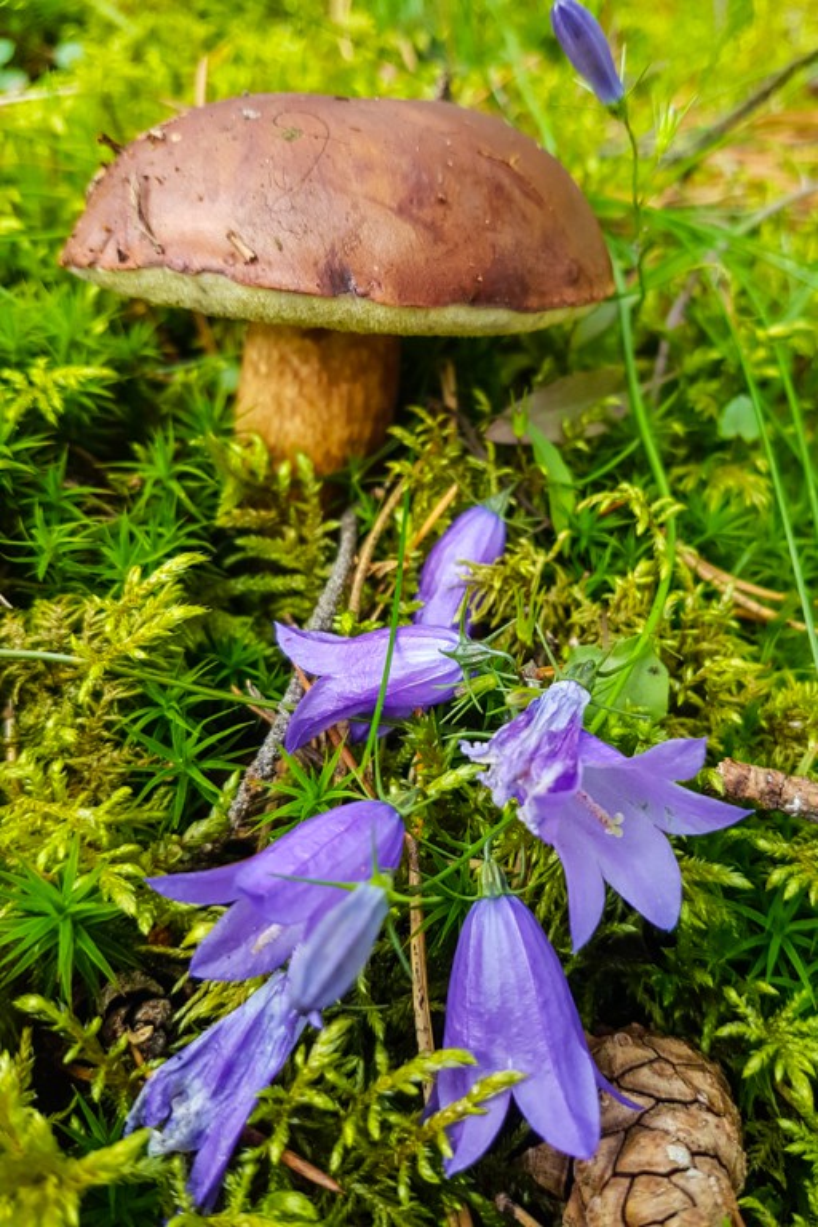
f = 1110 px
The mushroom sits 0.129 meters from the camera.
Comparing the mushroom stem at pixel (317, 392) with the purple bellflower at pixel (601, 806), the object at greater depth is the mushroom stem.
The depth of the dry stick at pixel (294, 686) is 0.138 meters.
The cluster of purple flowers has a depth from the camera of 0.104 meters.
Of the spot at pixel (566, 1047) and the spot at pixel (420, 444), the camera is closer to the spot at pixel (566, 1047).
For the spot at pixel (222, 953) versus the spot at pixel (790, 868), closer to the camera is the spot at pixel (222, 953).
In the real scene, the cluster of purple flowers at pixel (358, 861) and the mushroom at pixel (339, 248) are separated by 0.070 meters, point to point.
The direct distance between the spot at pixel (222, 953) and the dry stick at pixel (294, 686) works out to 0.040 meters.
